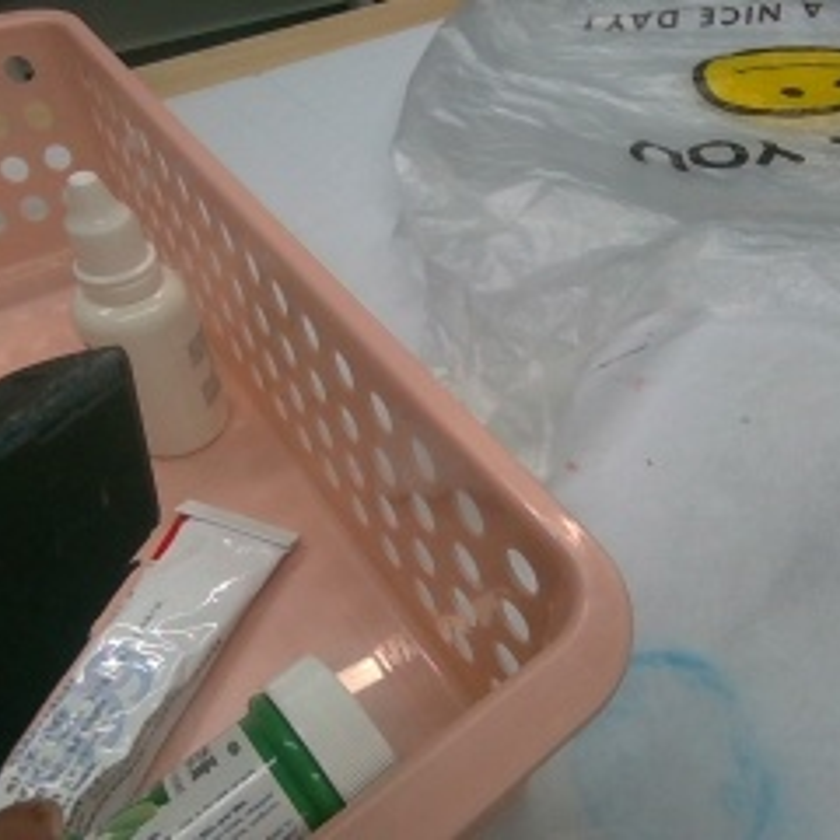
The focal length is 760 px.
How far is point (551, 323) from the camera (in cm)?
27.2
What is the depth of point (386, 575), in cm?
19.5
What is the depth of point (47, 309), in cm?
27.5
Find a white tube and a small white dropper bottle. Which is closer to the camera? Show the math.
White tube: at (141, 666), depth ≈ 17.2 cm
Small white dropper bottle: at (141, 316), depth ≈ 19.4 cm
Comparison: 17.2 < 19.4
Closer: white tube
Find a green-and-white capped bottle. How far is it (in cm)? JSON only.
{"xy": [274, 754], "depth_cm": 13.3}
